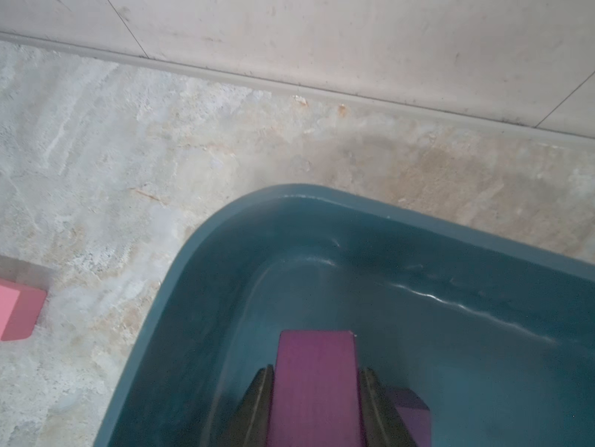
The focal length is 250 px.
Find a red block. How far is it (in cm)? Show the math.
Position in the image: (314, 418)
Endpoints: (273, 388), (358, 388)
Span in the image = 358 - 273 = 85 px
True span ~ 2.6 cm
Distance = focal length * true span / span in the image = 250 * 2.6 / 85 = 7.6 cm
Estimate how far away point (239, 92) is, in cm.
19.0
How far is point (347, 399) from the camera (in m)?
0.075
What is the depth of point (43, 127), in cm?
20.0
